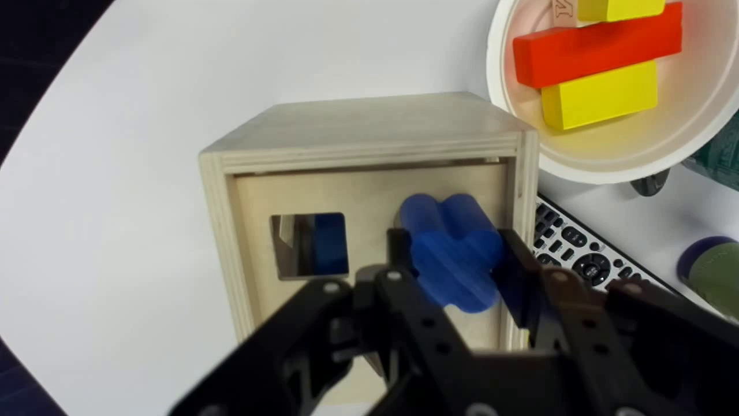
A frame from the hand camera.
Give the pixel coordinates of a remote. (595,268)
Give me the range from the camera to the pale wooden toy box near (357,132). 18.8 cm
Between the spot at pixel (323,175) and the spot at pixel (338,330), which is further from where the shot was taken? The spot at pixel (323,175)
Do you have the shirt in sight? No
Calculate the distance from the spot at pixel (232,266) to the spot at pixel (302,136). 6.6 cm
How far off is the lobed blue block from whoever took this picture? 15.6 cm
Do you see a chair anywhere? No
